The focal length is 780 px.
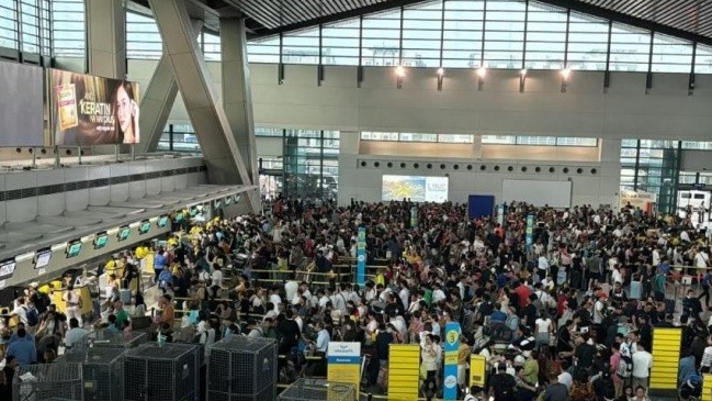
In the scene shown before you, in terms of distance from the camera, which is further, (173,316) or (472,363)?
(173,316)

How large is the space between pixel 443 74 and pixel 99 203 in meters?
21.0

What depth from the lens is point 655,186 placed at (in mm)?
37551

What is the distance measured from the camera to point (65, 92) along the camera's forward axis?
55.8 ft

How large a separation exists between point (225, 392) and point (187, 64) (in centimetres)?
1559

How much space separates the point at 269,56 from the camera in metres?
37.2

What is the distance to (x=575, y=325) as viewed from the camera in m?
13.6

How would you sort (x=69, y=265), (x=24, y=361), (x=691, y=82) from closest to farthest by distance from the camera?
(x=24, y=361) → (x=69, y=265) → (x=691, y=82)

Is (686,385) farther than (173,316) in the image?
No

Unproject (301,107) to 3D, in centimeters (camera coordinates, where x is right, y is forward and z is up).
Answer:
(-260, 3715, 442)

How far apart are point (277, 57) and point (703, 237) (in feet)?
68.2

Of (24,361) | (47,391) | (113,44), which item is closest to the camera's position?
(47,391)

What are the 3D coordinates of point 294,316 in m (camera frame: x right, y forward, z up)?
(-1.12, 14.05, -2.12)

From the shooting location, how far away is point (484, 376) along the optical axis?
1127 centimetres

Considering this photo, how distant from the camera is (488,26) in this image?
118 ft

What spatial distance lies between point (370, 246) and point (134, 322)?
10089mm

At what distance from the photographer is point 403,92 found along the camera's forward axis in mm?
36879

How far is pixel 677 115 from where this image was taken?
36.0 metres

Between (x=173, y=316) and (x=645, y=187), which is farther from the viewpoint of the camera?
(x=645, y=187)

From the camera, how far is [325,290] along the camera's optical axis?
59.4 feet

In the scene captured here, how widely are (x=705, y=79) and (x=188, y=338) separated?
101 ft

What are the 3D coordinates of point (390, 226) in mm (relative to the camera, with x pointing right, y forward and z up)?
(1133, 25752, -879)

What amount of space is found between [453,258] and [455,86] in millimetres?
17705
